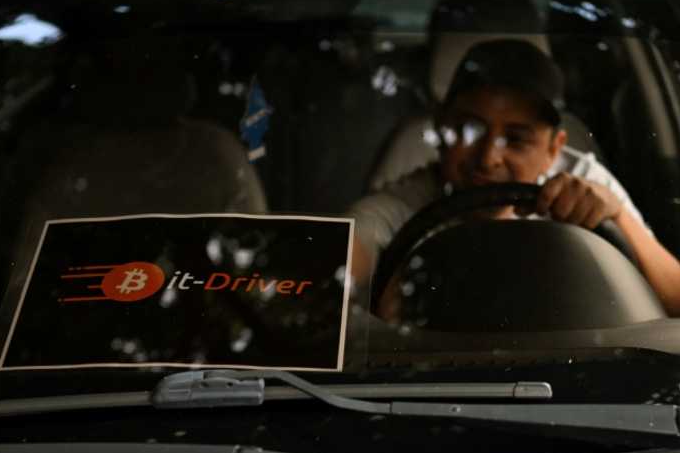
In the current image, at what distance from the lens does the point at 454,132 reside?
2.69 meters

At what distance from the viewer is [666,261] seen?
2450 mm

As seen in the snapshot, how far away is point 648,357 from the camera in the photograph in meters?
2.12

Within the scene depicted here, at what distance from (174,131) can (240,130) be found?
4.6 inches

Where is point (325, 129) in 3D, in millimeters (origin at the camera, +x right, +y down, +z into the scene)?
(-27, -179, 2739)

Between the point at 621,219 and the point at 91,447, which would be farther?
the point at 621,219

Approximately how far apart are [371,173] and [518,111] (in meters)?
0.29

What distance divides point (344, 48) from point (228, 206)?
492 millimetres

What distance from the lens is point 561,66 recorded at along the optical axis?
9.01ft

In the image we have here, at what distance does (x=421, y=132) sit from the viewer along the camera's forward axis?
107 inches

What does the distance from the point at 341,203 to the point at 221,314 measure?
49 centimetres

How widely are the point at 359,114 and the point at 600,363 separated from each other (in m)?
0.85

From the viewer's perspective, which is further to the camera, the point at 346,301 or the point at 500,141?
the point at 500,141

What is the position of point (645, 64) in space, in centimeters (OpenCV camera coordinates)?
(57, -30, 282)

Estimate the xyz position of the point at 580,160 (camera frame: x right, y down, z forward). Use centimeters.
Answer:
(43, -12, 266)

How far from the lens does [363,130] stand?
276cm

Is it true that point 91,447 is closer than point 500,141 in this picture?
Yes

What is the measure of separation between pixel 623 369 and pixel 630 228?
483 millimetres

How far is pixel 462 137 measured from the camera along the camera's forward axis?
2669 millimetres

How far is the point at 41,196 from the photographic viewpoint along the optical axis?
2534mm

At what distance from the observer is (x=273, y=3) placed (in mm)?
2668
